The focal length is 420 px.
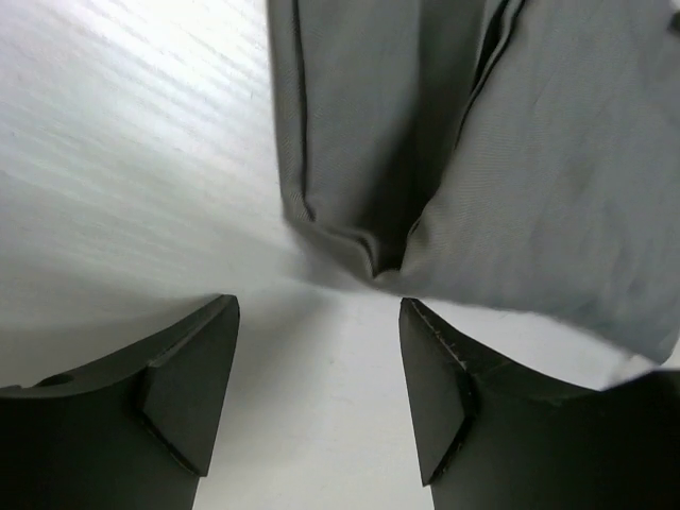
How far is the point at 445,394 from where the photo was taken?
8.7cm

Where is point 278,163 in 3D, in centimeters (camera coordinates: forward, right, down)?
(14.6, -1.9, -3.4)

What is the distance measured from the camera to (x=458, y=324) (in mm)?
231

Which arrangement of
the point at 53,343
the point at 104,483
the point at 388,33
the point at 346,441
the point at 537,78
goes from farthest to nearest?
the point at 346,441 → the point at 537,78 → the point at 388,33 → the point at 53,343 → the point at 104,483

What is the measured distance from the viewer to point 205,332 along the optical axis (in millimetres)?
113

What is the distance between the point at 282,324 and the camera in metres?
0.17

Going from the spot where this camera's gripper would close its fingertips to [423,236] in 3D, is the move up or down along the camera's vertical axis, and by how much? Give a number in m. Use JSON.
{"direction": "up", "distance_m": 0.025}

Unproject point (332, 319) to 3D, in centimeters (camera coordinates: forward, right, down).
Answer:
(18.1, 0.0, 2.6)

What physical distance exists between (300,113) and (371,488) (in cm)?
20.5

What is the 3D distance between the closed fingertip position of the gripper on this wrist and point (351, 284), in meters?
0.04

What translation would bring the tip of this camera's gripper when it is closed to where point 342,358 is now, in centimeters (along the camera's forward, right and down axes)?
(4.2, 1.0, 2.9)

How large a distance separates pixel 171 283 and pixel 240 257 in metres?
0.03

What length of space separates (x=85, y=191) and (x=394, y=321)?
0.463 feet

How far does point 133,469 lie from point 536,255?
0.20 metres

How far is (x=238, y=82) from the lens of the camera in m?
0.13

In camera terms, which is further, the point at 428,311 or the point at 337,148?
the point at 337,148

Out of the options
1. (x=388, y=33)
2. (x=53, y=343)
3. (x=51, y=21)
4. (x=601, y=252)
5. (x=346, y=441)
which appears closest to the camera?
(x=51, y=21)

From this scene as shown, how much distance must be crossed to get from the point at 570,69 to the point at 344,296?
14.9cm

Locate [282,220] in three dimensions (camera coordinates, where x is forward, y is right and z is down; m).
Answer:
(0.154, -0.018, -0.014)

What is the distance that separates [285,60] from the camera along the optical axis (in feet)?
0.44

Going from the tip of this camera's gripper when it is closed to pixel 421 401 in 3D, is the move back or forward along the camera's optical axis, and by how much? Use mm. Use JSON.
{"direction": "back", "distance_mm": 39}

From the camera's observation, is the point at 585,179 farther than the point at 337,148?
Yes

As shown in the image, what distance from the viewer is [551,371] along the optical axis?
1.043 ft

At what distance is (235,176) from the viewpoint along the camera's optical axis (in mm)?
139

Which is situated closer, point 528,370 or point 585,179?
point 528,370

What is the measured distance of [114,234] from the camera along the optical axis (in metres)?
0.12

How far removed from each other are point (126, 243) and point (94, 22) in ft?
0.20
